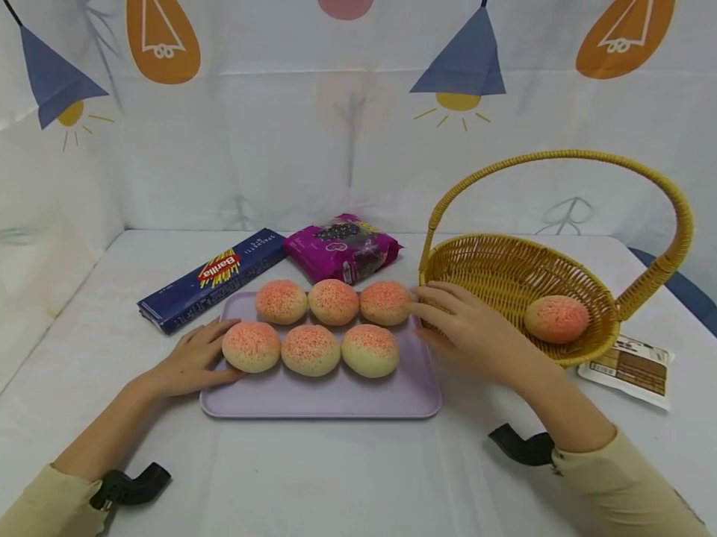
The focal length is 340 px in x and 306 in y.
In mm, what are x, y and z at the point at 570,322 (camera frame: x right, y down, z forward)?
(272, 78, 481)

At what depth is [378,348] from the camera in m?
0.422

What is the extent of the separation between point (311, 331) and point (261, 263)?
21.3cm

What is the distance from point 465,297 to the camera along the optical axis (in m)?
0.398

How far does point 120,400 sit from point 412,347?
372 mm

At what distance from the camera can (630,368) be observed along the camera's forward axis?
0.493 meters

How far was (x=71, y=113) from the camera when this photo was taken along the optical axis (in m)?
0.458

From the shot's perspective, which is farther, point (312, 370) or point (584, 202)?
point (584, 202)

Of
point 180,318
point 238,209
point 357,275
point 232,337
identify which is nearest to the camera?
point 232,337

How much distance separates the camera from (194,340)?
0.455 m

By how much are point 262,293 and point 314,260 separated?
116 millimetres

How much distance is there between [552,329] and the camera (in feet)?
1.587

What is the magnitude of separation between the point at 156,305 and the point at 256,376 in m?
0.198

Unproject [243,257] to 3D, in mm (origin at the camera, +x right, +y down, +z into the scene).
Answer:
(-199, -22, 572)

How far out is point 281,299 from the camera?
469 millimetres

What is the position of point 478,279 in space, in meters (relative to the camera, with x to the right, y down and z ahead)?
(0.203, 0.021, 0.617)

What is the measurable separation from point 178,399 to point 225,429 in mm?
73

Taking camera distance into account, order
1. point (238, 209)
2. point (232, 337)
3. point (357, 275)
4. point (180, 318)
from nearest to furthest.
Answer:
point (232, 337) → point (180, 318) → point (357, 275) → point (238, 209)

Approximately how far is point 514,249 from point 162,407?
0.583 m

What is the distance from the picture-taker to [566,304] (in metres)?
0.489

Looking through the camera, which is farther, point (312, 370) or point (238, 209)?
point (238, 209)

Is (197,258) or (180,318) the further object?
(197,258)

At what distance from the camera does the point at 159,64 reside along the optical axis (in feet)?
1.450
